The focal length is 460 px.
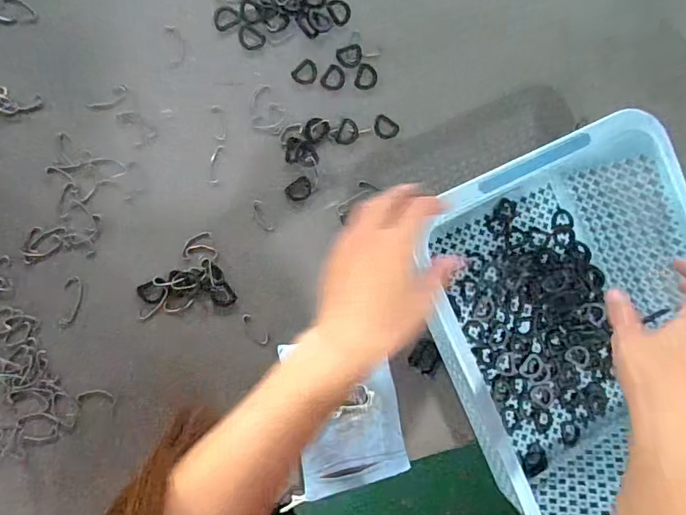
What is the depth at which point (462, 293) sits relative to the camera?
1.834ft

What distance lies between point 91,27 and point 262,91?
0.185 meters

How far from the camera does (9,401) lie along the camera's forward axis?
41.5 centimetres

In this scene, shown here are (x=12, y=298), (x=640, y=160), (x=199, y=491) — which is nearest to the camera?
(x=199, y=491)

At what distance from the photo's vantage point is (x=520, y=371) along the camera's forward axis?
580mm

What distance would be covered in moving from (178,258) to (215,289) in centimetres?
5.0

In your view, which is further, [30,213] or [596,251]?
[596,251]

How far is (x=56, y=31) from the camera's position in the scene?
0.440 metres

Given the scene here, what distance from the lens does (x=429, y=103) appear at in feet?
1.836

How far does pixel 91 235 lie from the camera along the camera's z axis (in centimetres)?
44.6

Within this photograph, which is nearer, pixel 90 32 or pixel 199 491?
pixel 199 491

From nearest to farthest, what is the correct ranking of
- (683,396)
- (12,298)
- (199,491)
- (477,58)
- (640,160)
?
(199,491) → (683,396) → (12,298) → (640,160) → (477,58)

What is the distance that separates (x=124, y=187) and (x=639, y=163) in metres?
0.536

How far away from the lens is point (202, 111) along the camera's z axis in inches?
18.65

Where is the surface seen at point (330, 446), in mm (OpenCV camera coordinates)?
(-15, 199, 490)

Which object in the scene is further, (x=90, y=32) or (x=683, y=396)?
(x=90, y=32)

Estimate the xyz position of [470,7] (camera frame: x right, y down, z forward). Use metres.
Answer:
(0.149, -0.296, 0.570)

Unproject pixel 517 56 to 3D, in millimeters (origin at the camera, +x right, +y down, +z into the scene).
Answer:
(209, -246, 592)

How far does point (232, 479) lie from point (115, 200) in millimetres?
323

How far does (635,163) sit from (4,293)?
0.658 metres

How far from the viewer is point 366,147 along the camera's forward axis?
528 mm

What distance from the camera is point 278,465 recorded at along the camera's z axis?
26.7 centimetres

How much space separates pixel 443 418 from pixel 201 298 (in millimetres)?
308
